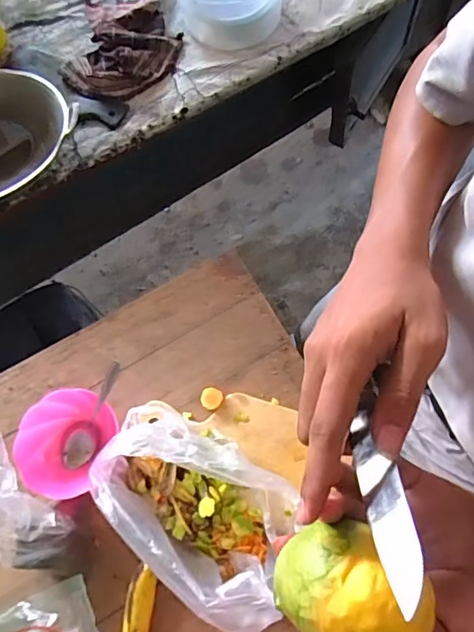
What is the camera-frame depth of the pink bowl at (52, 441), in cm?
66.5
